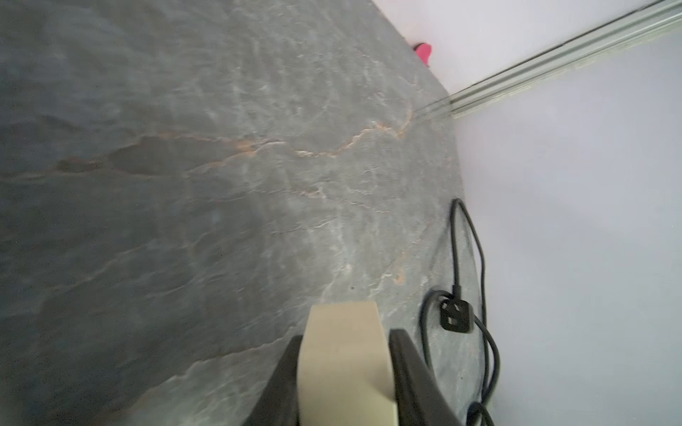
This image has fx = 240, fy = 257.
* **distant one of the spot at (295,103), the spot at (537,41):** The spot at (537,41)
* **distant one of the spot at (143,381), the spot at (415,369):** The spot at (143,381)
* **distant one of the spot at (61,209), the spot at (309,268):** The spot at (309,268)
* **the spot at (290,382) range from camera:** 0.069 meters
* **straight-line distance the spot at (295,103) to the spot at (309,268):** 0.105 meters
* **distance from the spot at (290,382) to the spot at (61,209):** 0.091 meters
